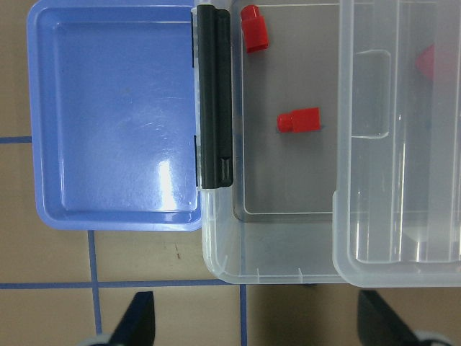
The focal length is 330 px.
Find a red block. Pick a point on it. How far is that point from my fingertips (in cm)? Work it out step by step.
Where the fingertips would meet: pixel (258, 294), depth ~ 16.0 cm
Red block: pixel (253, 23), depth ~ 45.1 cm
Ahead = object depth - fingertip depth = 45.1 - 16.0 = 29.1 cm
Right of the fingertips ~ 1.6 cm
Down from the fingertips ~ -26.1 cm
Total distance = sqrt(ahead**2 + right**2 + down**2) = sqrt(29.1**2 + 1.6**2 + (-26.1)**2) = 39.1 cm
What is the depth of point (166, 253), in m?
0.526
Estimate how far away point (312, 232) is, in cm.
50.3
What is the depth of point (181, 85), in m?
0.499
